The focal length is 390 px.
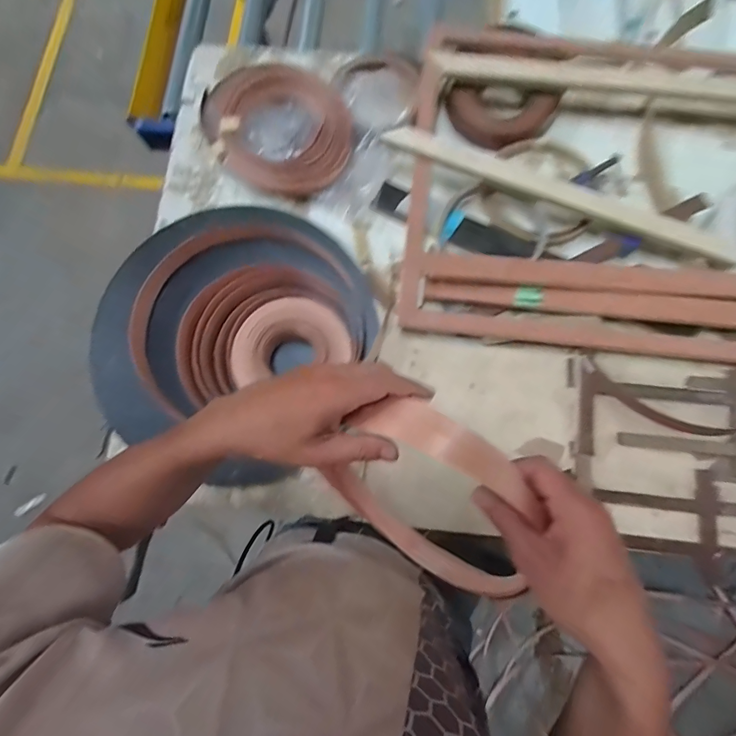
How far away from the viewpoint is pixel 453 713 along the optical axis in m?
0.258

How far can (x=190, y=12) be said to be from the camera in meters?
1.130

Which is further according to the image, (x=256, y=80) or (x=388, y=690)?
(x=256, y=80)

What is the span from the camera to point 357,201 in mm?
724

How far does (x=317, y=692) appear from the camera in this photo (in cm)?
22.3

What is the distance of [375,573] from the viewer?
387mm

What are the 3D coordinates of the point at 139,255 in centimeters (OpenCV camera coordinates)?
(-41.1, -20.0, 70.5)

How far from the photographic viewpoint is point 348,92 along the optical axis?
2.435ft

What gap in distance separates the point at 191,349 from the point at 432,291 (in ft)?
1.336

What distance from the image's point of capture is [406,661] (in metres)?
0.283

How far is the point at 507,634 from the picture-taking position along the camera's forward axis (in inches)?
46.51

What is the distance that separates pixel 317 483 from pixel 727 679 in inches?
57.39

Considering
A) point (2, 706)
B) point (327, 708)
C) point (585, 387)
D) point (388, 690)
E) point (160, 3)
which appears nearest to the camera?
point (2, 706)

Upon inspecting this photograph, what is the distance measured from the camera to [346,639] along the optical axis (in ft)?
0.895

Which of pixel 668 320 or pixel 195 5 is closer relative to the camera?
pixel 668 320

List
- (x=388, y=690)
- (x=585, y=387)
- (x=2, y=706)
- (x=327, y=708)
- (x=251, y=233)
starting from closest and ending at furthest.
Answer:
(x=2, y=706), (x=327, y=708), (x=388, y=690), (x=585, y=387), (x=251, y=233)

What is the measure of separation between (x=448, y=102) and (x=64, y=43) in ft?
6.818

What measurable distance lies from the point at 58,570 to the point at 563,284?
2.294 ft

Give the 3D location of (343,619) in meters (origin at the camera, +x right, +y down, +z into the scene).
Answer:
(-0.018, 0.189, 0.290)

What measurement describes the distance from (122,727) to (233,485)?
475 millimetres

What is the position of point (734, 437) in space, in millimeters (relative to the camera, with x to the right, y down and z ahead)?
(573, 109, 611)

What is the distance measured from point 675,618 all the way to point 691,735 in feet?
1.019

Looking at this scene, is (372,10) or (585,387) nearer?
(585,387)
